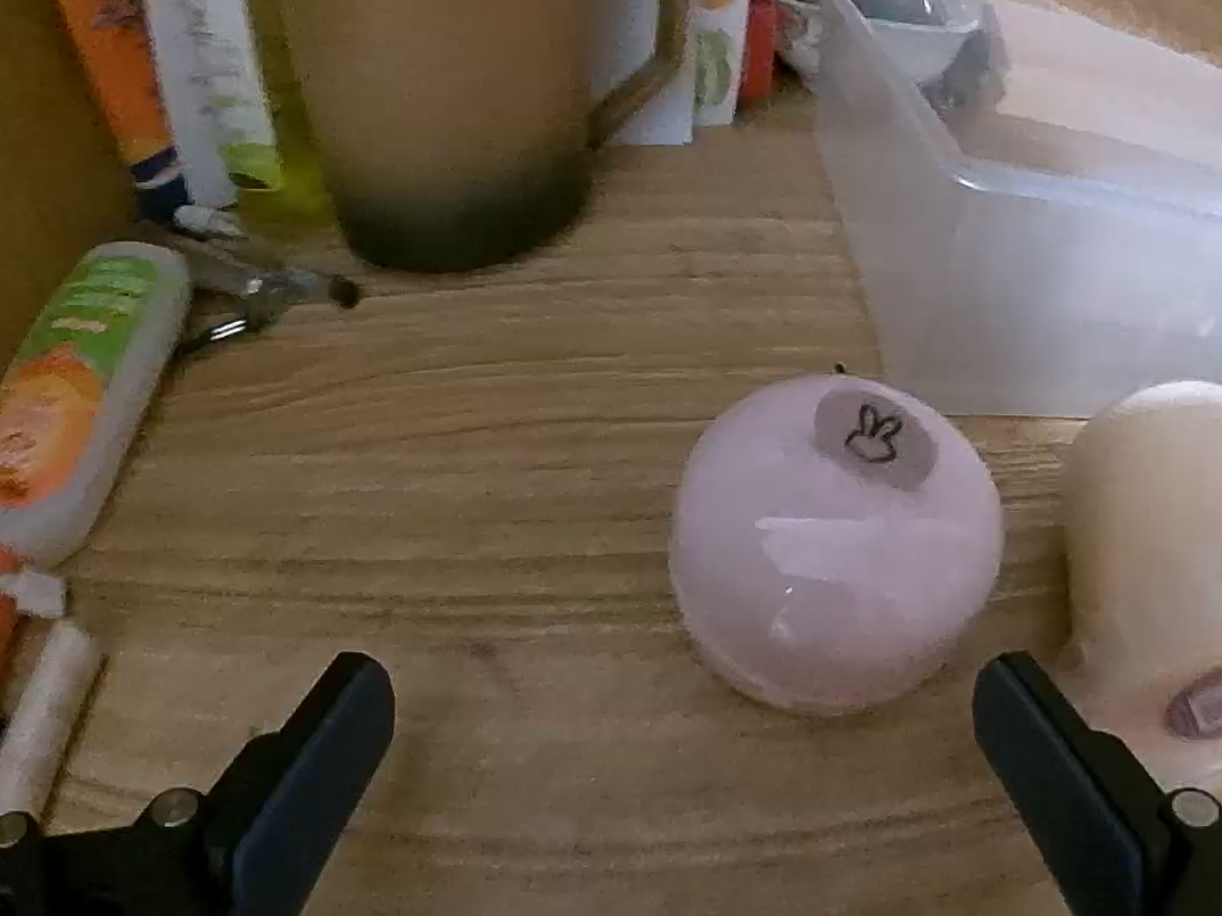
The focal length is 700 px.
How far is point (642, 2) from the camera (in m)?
0.194
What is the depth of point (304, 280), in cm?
19.2
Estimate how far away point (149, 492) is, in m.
0.150
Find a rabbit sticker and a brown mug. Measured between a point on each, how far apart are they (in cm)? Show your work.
Rabbit sticker: pixel (874, 438), depth: about 11.0 cm
Brown mug: pixel (455, 65), depth: about 14.7 cm
Gap in the image plane: about 12.8 cm
Depth gap = 14.7 - 11.0 = 3.7 cm
Straight-line distance = sqrt(gap in the image plane^2 + depth gap^2) = sqrt(12.8^2 + 3.7^2) = 13.3 cm
